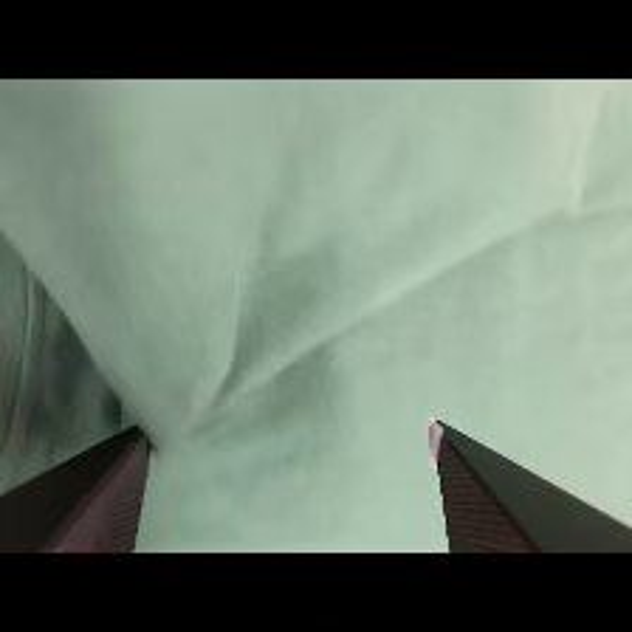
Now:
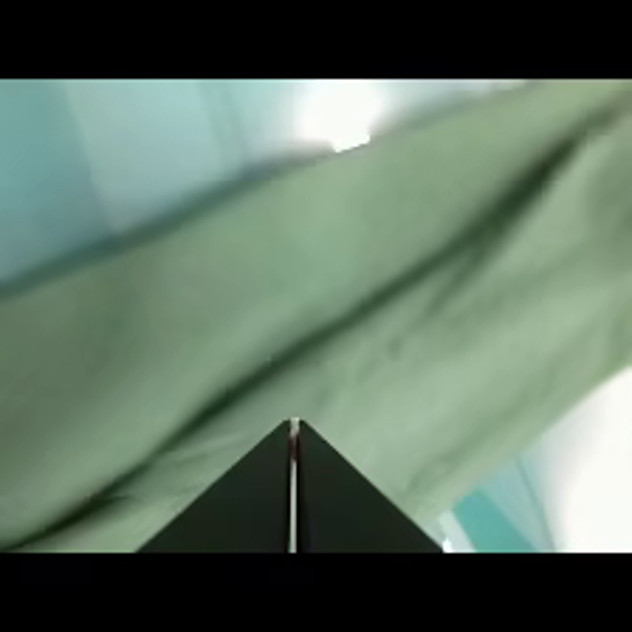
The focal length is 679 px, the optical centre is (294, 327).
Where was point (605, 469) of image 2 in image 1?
out of view
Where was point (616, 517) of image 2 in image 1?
out of view
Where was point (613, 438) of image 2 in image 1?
out of view
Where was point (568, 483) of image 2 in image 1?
out of view
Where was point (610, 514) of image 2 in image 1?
out of view
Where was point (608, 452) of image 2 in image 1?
out of view
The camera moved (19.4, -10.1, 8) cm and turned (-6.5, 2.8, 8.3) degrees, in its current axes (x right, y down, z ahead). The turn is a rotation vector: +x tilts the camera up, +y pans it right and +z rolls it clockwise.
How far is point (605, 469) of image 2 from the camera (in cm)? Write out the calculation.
Match in image 1: out of view, so can't triangulate
Depth by eye ≈ 42.1 cm
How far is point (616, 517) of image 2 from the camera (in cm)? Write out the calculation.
Match in image 1: out of view, so can't triangulate
Depth by eye ≈ 43.5 cm
